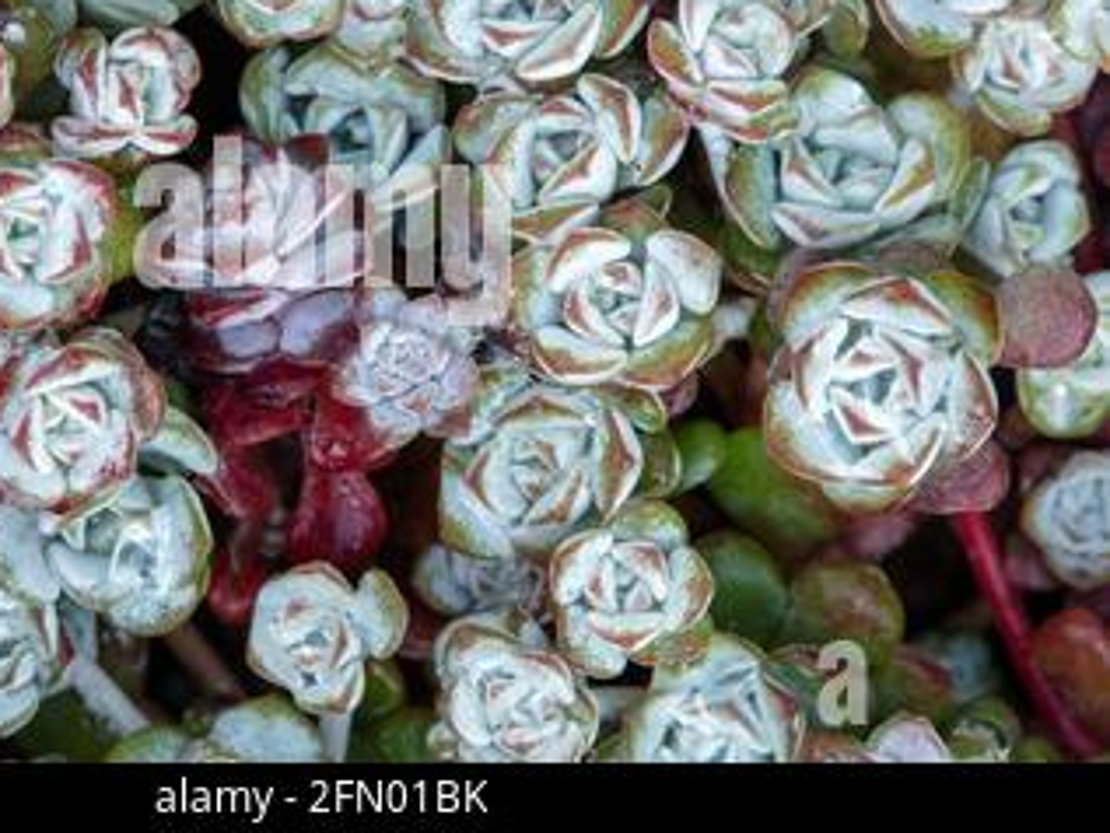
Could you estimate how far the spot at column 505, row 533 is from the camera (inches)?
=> approx. 13.7in
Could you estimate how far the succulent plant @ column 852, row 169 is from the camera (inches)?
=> approx. 13.7in
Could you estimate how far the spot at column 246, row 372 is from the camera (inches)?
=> approx. 13.6in
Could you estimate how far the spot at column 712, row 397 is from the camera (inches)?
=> approx. 14.7in
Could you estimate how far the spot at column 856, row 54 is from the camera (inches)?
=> approx. 14.0in
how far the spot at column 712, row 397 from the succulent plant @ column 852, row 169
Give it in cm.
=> approx. 3.5cm
